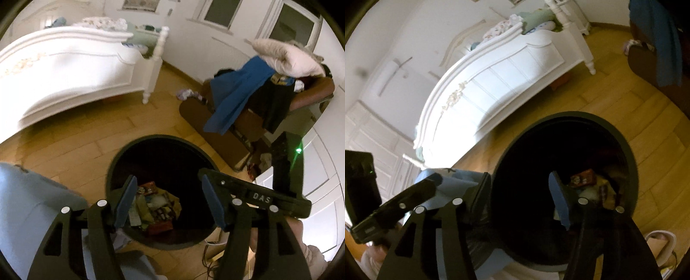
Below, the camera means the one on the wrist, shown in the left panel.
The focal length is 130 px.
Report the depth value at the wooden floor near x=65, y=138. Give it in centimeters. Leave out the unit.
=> 69.6
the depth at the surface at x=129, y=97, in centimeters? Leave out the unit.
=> 115.3
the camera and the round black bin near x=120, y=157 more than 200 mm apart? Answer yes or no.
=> yes
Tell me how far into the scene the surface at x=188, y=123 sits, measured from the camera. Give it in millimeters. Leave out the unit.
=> 1165
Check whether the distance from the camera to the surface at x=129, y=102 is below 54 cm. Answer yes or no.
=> no
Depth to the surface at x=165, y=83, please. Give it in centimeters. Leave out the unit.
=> 158.2
